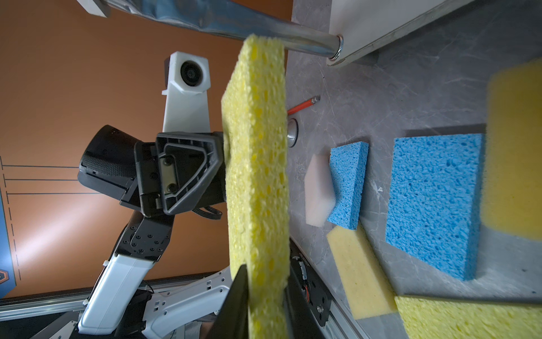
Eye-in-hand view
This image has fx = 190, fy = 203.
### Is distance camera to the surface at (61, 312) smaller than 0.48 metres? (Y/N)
N

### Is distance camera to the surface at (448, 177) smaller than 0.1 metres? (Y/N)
N

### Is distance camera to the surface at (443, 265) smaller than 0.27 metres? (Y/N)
Y

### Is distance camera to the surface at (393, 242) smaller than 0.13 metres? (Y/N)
N

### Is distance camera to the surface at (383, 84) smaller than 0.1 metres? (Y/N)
N

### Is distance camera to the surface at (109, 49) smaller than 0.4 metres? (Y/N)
N

